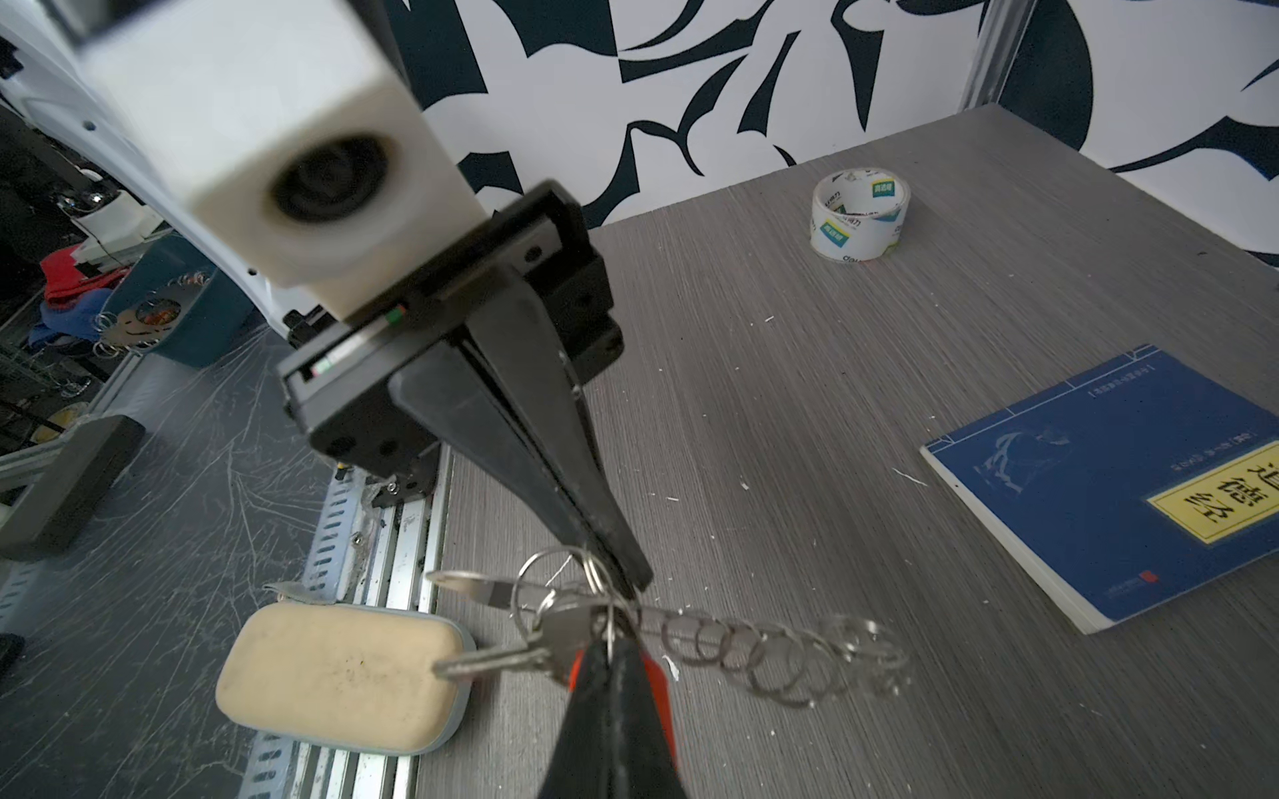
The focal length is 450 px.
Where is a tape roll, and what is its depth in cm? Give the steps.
Position in the image: (859, 198)
Endpoints: (858, 260), (861, 168)
Size in pixels = sqrt((861 - 858)^2 + (260 - 168)^2) = 92 px
True size: about 10.0 cm
Distance = focal length * true size / size in pixels = 450 * 10.0 / 92 = 48.9 cm
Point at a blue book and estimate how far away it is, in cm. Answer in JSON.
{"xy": [1116, 478], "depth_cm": 28.5}
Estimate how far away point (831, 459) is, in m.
0.350
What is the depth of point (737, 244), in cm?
52.6
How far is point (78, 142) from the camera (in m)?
0.277
